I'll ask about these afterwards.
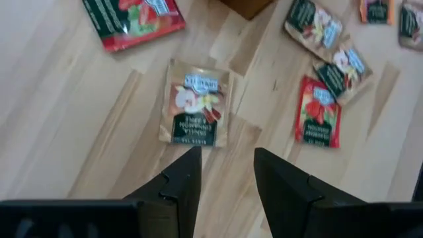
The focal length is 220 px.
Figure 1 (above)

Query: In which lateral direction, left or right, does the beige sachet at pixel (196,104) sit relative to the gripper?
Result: Going by the photo, left.
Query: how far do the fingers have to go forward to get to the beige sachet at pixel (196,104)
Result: Estimated 4.2 inches.
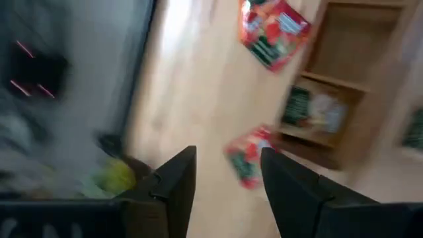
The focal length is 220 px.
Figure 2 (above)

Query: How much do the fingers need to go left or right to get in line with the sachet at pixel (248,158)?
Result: 1.6 inches right, approximately.
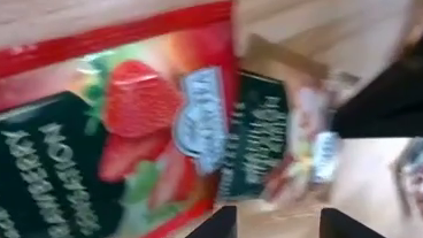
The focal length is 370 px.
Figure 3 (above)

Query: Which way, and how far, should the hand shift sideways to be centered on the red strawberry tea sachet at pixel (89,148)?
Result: That's 2.0 inches left.
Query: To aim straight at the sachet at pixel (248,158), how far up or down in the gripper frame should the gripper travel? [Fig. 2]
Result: 3.9 inches down in the tool frame.
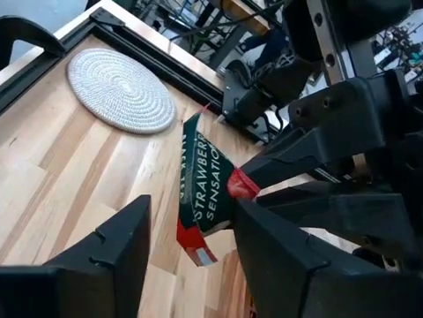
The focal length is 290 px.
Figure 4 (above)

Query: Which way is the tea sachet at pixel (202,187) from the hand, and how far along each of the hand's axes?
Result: 0.0 inches right, 0.5 inches up and 0.2 inches back, gripper frame.
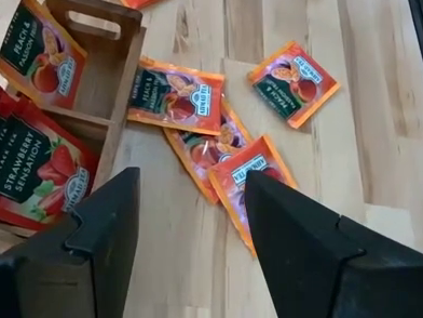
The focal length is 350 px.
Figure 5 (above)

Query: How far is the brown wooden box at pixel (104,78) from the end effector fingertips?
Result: Close to 7.9 inches.
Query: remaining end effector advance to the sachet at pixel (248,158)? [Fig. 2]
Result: Around 6.9 inches forward.
